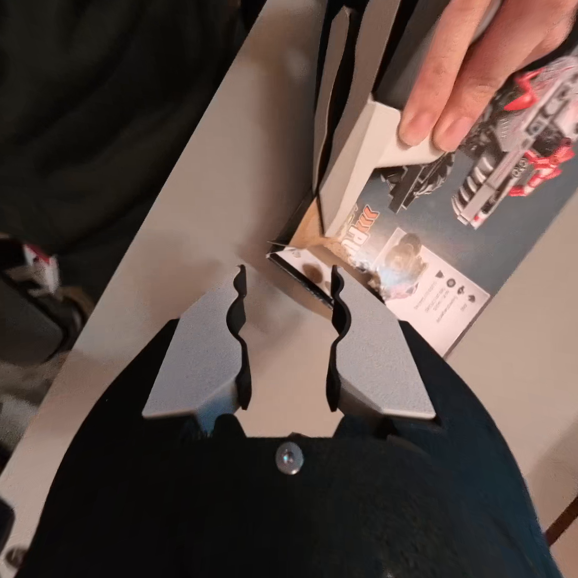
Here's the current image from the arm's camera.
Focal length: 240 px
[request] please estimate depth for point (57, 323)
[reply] 278 mm.
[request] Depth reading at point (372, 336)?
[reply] About 84 mm from the camera.
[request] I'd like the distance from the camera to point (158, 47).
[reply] Point (158, 47) sits about 197 mm away.
